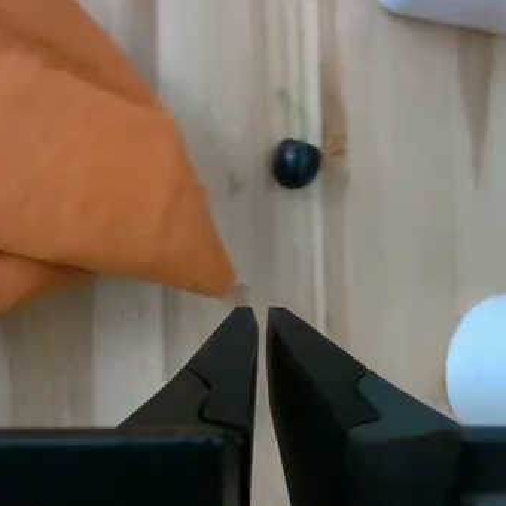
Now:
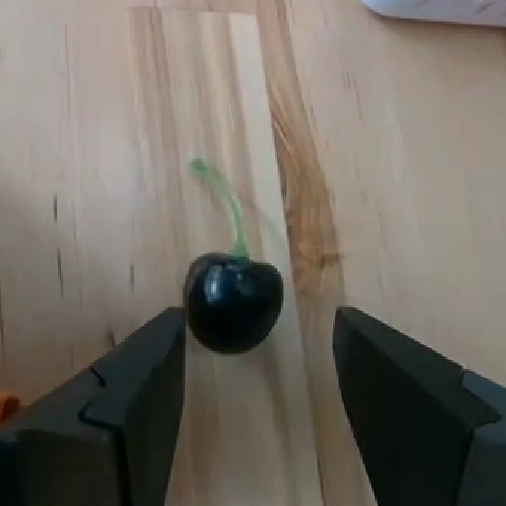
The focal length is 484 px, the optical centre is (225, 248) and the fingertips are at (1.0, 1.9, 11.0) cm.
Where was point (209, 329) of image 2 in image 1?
[282, 176]
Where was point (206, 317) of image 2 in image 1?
[284, 168]
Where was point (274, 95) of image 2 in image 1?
[322, 52]
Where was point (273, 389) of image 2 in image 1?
[307, 210]
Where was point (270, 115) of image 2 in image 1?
[318, 64]
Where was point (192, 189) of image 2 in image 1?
[275, 102]
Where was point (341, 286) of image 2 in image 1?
[344, 167]
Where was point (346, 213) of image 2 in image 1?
[353, 128]
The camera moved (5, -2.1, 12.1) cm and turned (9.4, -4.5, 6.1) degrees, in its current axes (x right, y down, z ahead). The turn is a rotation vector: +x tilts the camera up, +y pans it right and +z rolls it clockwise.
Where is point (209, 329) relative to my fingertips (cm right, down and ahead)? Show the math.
Match in image 1: (282, 176)
Lens distortion: small
With the camera's turn undone = (282, 176) rotated by (-9.4, 4.5, -6.1) degrees = (316, 248)
Disparity in x = 316 − 209 = 107 px
Pixels from centre = 316 − 225 = 91 px
Depth = (focal length × move right − pixels from centre × move ahead) / disparity = (484 × 5 − 91 × 12.1) / 107 = (2420 − 1101.1) / 107 = 1318.9 / 107 = 12.3 cm
Right of the camera = (x − centre x) × depth / focal length = (209 − 225) × 12.3 / 484 = -0.4 cm
Down from the camera = (y − centre y) × depth / focal length = (329 − 248) × 12.3 / 484 = 2.1 cm
Offset = (right, down, depth) − fingertips = (-0.4, 2.1, 12.3) − (1.0, 1.9, 11.0) = (-1.4, 0.2, 1.3) cm
Between the fingers? maybe
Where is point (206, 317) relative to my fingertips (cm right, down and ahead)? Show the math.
Match in image 1: (284, 168)
Lens distortion: small
With the camera's turn undone = (284, 168) rotated by (-9.4, 4.5, -6.1) degrees = (317, 240)
Disparity in x = 317 − 206 = 111 px
Pixels from centre = 317 − 225 = 92 px
Depth = (focal length × move right − pixels from centre × move ahead) / disparity = (484 × 5 − 92 × 12.1) / 111 = (2420 − 1113.2) / 111 = 1306.8 / 111 = 11.8 cm
Right of the camera = (x − centre x) × depth / focal length = (206 − 225) × 11.8 / 484 = -0.5 cm
Down from the camera = (y − centre y) × depth / focal length = (317 − 248) × 11.8 / 484 = 1.7 cm
Offset = (right, down, depth) − fingertips = (-0.5, 1.7, 11.8) − (1.0, 1.9, 11.0) = (-1.5, -0.2, 0.8) cm
Between the fingers? maybe
